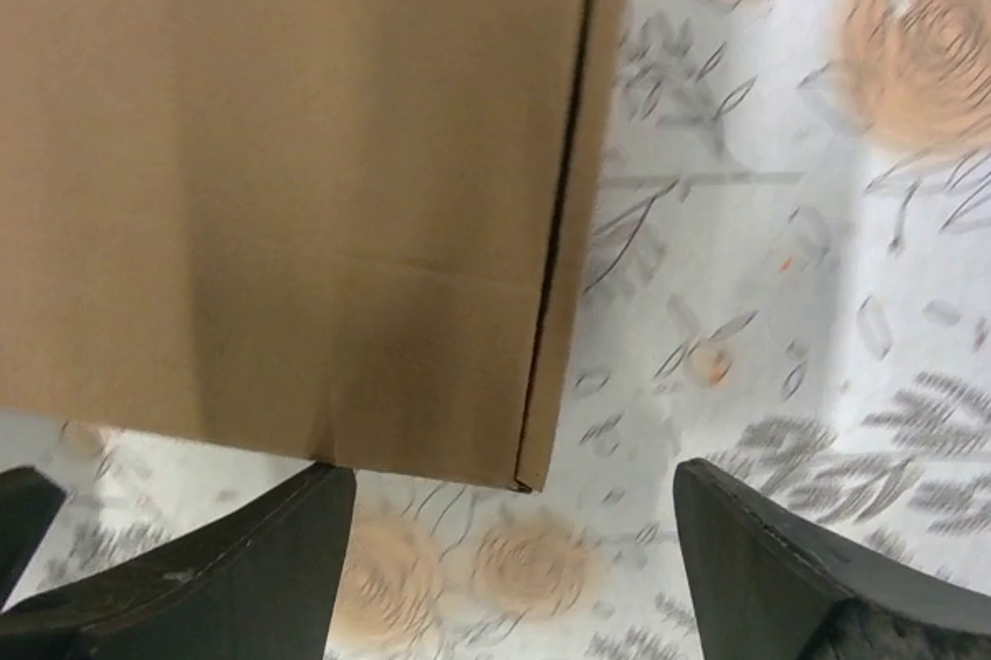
### What's the depth of the box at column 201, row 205 in this frame? A rough figure will do. Use a full sentence.
The distance from the camera to the box is 124 mm.

### If we only count the gripper's forward direction, how far is the floral cloth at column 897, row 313 from the fingertips? A rough figure will do. Use a full sentence.
Ignoring sideways offset, the floral cloth is ahead of the fingertips along the tool axis by 25 mm.

### If you want to line up with the box, is it a left or a right move? Use a full sentence.
From the hand's current position, the box is to the left.

### aligned with the floral cloth within 50 mm?
no

